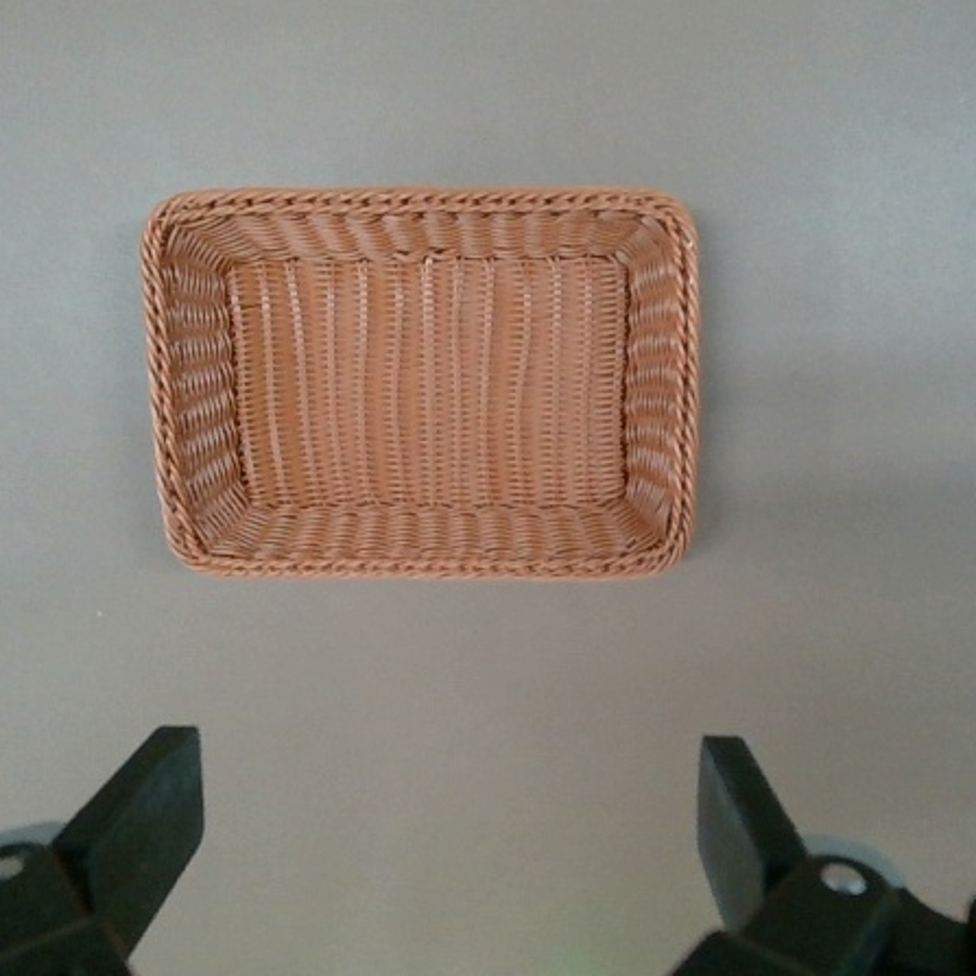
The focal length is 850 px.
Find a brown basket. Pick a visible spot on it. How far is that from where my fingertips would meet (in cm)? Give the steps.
Where the fingertips would meet: pixel (451, 781), depth ≈ 16.4 cm
Brown basket: pixel (413, 381), depth ≈ 58.8 cm
Ahead = object depth − fingertip depth = 58.8 − 16.4 = 42.4 cm
Right of the fingertips ≈ -5.3 cm
Down from the fingertips ≈ -11.8 cm
Total distance = √(ahead² + right² + down²) = √(42.4² + (-5.3)² + (-11.8)²) = 44.3 cm
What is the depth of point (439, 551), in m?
0.562
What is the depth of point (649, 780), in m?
0.637
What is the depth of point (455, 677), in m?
0.626
